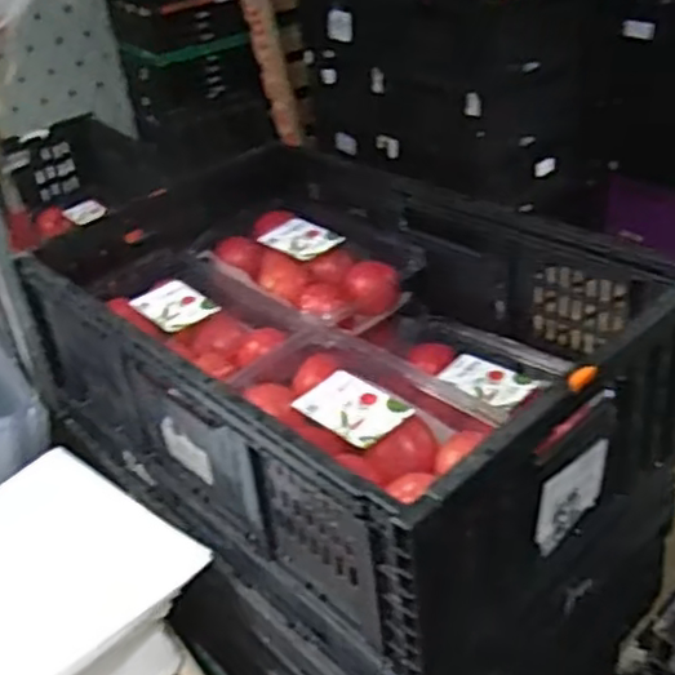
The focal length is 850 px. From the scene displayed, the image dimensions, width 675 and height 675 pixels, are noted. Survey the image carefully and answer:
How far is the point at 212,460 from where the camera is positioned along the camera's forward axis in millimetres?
771

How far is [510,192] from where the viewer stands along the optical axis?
8.440 ft

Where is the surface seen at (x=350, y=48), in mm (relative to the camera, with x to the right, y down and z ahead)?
(40, -902, 2616)

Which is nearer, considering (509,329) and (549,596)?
(549,596)

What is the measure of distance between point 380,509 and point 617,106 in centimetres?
235.1

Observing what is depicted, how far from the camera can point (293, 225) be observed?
1.021 m

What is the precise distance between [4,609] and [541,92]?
2.103 m

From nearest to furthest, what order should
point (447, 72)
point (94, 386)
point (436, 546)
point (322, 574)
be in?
point (436, 546)
point (322, 574)
point (94, 386)
point (447, 72)

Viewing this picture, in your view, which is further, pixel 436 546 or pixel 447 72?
pixel 447 72

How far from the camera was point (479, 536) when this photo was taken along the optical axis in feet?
2.037

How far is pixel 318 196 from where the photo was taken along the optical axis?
1.074 m

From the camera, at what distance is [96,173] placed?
1.646 m

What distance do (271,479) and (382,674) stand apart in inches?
6.79

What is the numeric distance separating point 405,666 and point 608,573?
10.72 inches

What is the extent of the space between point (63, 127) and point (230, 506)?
1124 millimetres

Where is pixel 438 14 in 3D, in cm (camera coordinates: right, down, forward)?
(27.3, -87.6, 228.4)

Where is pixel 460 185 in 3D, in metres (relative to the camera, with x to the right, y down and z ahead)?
(0.361, -0.451, 2.510)

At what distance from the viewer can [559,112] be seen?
8.234ft

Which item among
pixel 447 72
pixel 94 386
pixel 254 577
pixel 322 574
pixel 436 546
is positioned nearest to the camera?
pixel 436 546

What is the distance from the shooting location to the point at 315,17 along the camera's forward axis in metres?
2.666

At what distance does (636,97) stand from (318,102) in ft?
3.343

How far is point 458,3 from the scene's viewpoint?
87.23 inches

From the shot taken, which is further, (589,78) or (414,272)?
(589,78)
